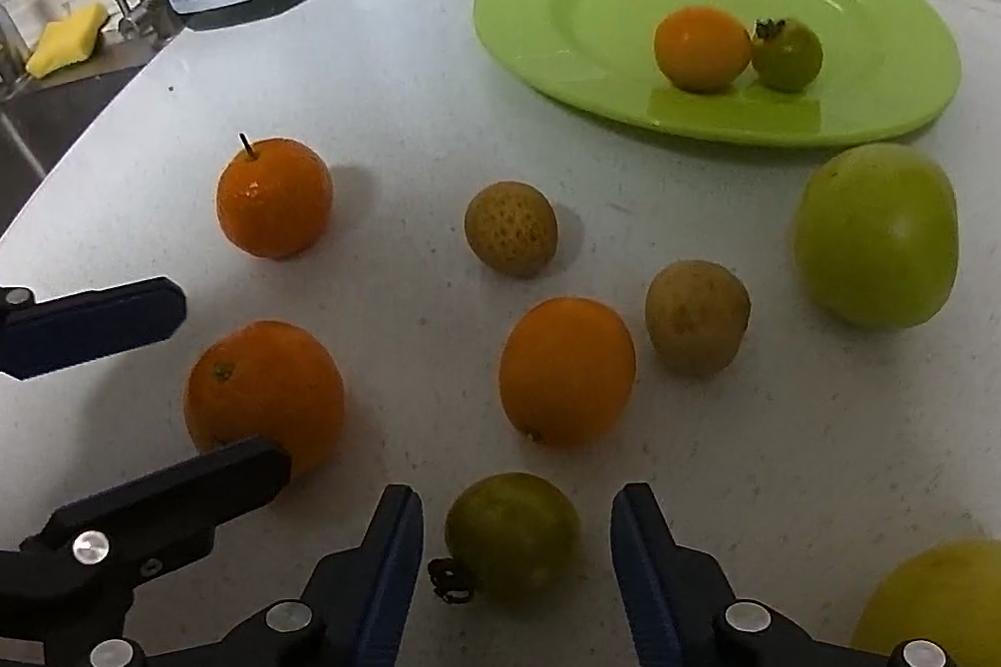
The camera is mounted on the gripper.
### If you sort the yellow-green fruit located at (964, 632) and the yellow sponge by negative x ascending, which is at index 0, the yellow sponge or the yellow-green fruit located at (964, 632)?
the yellow-green fruit

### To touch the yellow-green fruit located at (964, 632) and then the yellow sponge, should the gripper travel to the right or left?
left

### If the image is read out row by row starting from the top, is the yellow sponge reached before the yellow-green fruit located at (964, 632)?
yes

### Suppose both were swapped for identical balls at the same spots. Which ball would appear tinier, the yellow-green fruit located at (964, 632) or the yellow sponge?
the yellow sponge

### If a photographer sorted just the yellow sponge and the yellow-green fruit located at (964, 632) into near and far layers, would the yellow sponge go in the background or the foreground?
the background

